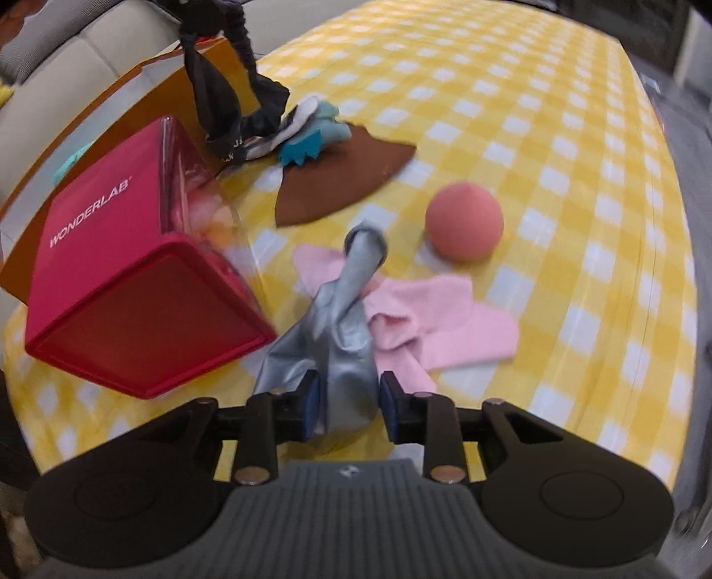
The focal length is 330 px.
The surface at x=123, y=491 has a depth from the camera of 4.4 cm.
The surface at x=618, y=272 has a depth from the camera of 19.3 cm.
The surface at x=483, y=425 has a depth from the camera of 8.1 cm.
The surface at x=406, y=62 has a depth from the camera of 35.9 cm.
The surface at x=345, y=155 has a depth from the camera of 27.4 cm.
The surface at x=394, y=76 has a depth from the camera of 34.3 cm.
